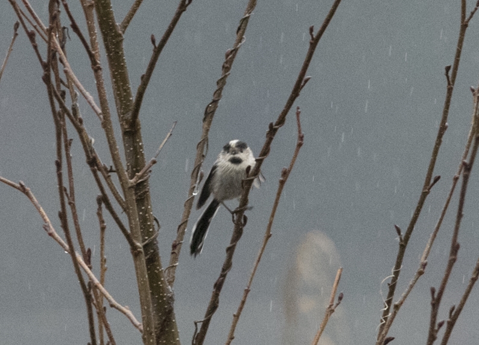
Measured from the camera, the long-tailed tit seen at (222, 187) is 782 mm away.
